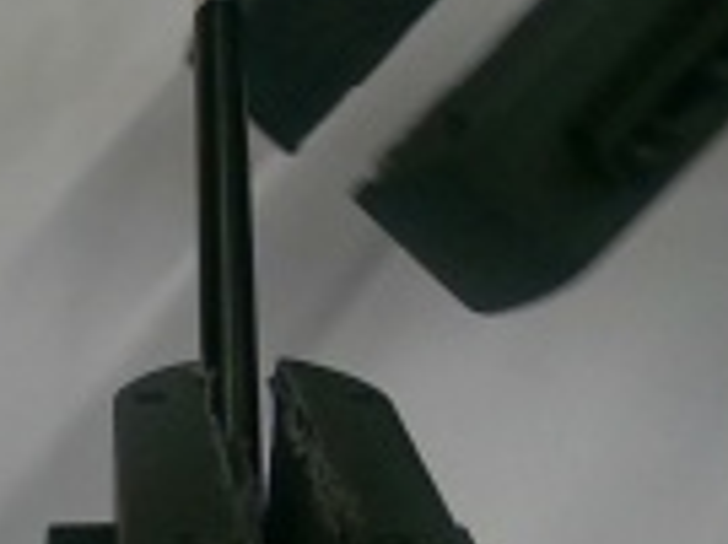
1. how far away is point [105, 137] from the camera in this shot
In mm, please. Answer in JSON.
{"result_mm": 230}
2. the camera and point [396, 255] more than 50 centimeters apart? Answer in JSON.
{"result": false}
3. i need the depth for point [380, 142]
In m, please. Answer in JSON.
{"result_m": 0.238}
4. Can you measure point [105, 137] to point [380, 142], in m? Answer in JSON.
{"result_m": 0.054}
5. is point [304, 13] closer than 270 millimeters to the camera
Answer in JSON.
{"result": true}
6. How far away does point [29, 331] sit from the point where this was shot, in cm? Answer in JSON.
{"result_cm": 20.5}
